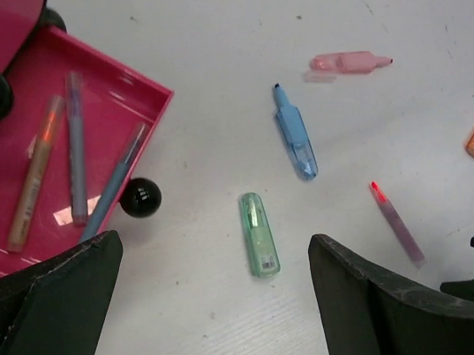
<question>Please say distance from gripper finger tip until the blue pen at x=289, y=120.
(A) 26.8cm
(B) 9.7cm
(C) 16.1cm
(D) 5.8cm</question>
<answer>A</answer>
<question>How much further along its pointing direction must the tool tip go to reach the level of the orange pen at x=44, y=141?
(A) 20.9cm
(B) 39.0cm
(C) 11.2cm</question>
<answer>C</answer>
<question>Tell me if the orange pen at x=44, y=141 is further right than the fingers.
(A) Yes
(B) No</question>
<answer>B</answer>
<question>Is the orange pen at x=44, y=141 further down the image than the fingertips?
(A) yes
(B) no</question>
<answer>B</answer>
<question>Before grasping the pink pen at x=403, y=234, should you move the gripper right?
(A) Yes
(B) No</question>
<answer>A</answer>
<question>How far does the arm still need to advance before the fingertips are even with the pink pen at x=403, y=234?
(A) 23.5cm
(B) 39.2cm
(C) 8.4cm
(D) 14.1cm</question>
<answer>D</answer>
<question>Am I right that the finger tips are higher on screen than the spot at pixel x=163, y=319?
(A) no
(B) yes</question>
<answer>B</answer>
